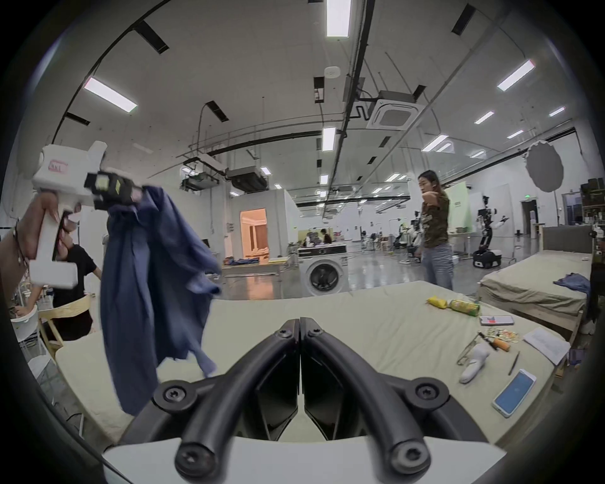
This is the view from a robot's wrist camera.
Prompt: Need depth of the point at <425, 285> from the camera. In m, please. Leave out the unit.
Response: 1.02

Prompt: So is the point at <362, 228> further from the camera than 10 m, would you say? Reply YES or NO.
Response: NO

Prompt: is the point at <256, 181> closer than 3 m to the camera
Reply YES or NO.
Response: NO

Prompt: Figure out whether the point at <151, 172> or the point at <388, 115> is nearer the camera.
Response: point at <388, 115>

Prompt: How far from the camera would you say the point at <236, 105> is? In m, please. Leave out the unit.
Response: 4.33

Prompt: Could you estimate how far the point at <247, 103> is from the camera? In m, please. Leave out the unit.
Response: 4.32

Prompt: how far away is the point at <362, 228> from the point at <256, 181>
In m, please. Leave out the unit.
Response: 5.29

